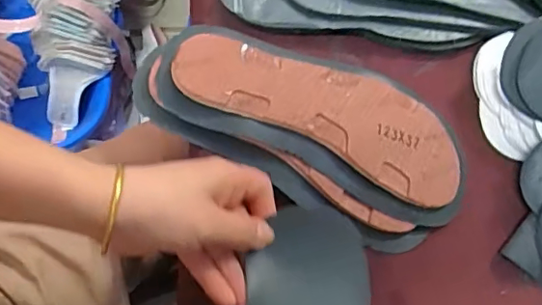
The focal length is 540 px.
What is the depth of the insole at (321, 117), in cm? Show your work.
Edge pixels: (179, 45), (460, 179)
True size: about 23.8 cm
Size in the image = sqrt((460 - 179)^2 + (179 - 45)^2) = 311 px
Distance from the camera = focal length * true size / size in the image = 540 * 23.8 / 311 = 41.3 cm
